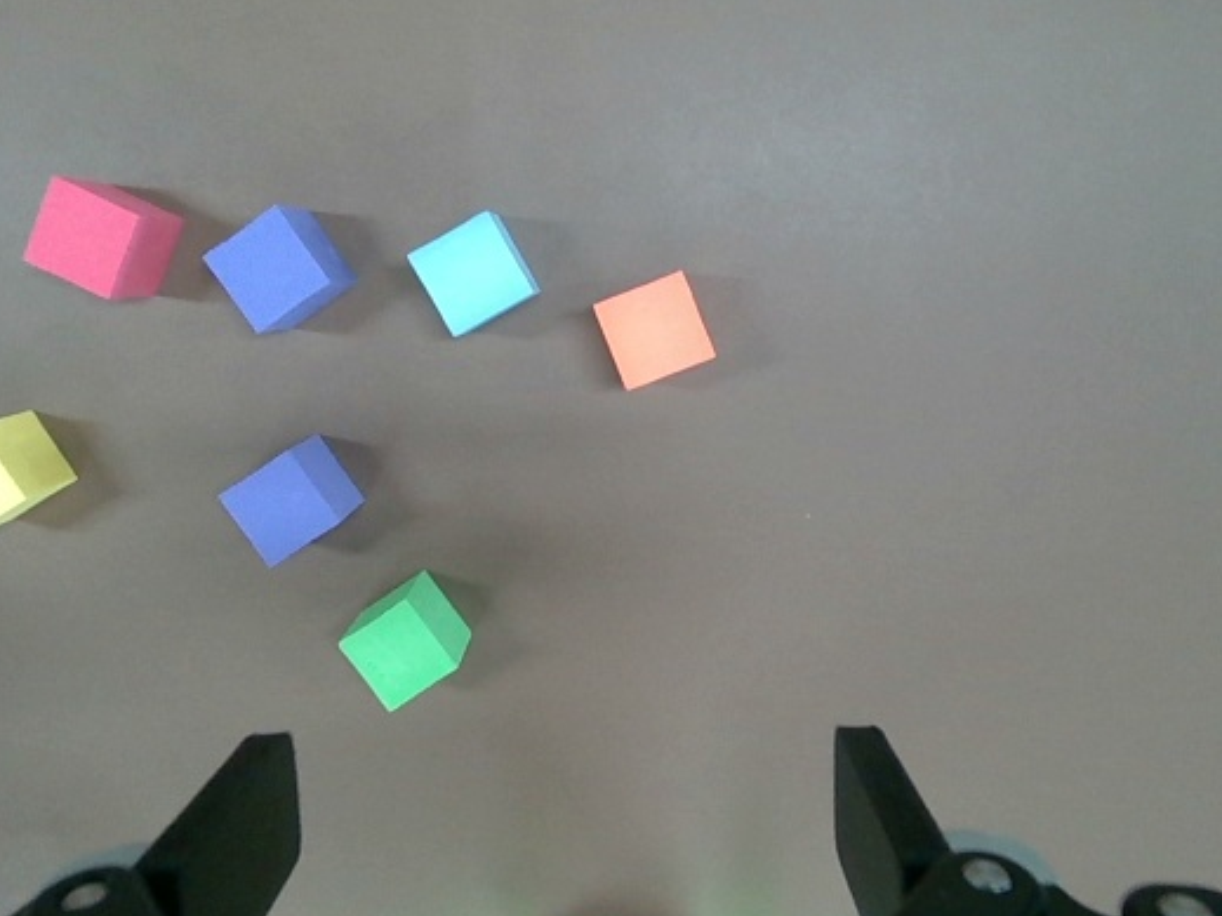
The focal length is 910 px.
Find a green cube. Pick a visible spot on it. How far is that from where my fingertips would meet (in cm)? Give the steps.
Where the fingertips would meet: at (566, 745), depth ~ 16.4 cm
Green cube: at (406, 641), depth ~ 62.2 cm
Forward = object depth - fingertip depth = 62.2 - 16.4 = 45.8 cm
Right of the fingertips ~ -14.0 cm
Down from the fingertips ~ 9.6 cm
Total distance = sqrt(forward**2 + right**2 + down**2) = sqrt(45.8**2 + (-14.0)**2 + 9.6**2) = 48.8 cm
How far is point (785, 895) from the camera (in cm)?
71.5
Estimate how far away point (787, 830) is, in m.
0.71
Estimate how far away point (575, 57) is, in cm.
61.6
